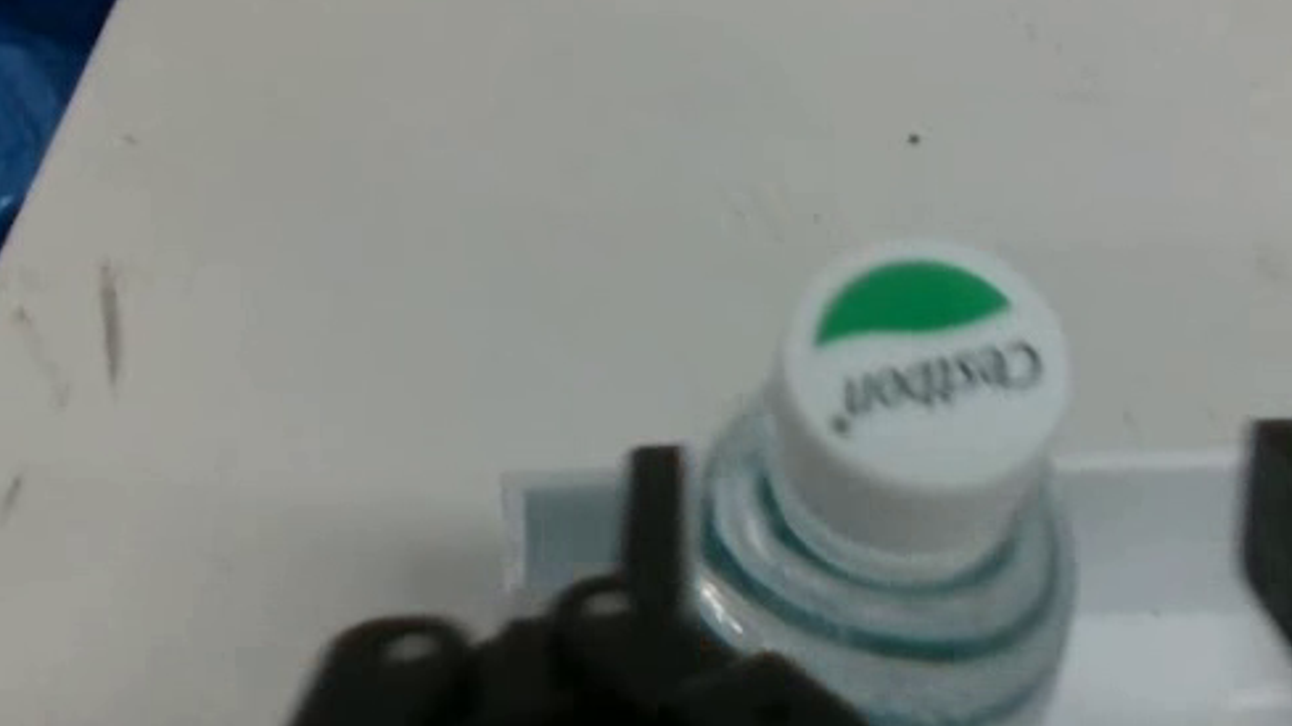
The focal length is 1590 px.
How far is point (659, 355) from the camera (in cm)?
38.5
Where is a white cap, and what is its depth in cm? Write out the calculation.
Position in the image: (920, 386)
Edge pixels: (866, 548), (966, 250)
Size in pixels = sqrt((966 - 866)^2 + (548 - 250)^2) = 314 px
Actual size: about 3.4 cm
Depth = focal length * actual size / size in pixels = 1590 * 3.4 / 314 = 17.2 cm
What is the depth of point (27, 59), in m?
0.459
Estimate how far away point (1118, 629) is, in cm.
34.8
